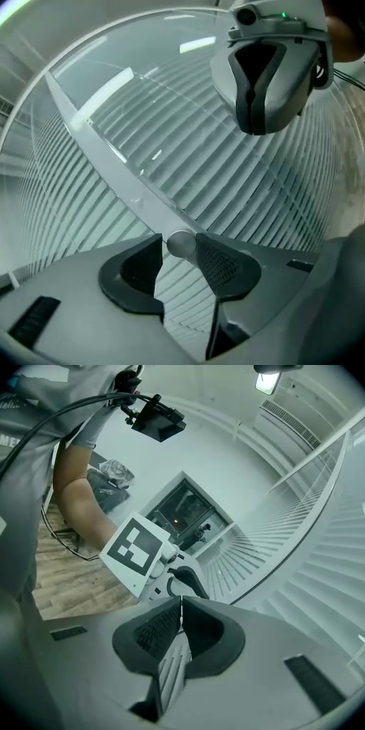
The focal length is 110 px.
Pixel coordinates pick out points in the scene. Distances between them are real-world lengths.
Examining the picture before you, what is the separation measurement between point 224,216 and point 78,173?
0.906ft

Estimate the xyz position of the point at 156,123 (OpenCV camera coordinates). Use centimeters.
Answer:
(-4.5, -10.6, 17.2)

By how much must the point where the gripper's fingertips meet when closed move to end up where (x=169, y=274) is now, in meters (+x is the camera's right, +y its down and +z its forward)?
(-0.022, 0.108, 0.042)

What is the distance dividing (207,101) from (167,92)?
0.083m

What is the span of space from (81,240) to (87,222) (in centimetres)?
4.5

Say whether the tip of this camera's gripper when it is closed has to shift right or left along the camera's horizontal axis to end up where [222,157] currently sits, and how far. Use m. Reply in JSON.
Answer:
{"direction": "right", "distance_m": 0.066}

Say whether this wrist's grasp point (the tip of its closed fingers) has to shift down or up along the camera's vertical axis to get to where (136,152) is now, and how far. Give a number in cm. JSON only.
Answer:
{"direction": "up", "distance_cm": 10.4}

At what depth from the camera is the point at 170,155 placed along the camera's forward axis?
16.8 centimetres

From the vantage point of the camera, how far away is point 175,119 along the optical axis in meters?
0.175

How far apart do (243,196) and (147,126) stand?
0.670 feet

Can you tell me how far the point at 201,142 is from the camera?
17.3 cm

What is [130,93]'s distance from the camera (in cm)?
17.8

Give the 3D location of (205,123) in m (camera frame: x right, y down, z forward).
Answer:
(0.042, -0.107, 0.178)

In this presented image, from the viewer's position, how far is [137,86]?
181 mm

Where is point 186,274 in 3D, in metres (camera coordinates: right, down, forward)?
(0.009, 0.161, 0.156)

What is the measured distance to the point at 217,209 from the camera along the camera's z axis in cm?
16.3

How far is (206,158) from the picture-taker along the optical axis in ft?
0.557

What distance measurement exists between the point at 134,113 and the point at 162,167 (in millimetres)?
123

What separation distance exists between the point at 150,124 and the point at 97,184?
0.457 feet

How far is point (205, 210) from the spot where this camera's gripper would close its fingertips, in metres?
0.063

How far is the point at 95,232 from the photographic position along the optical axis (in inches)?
5.83

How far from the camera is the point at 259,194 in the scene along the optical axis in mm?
171
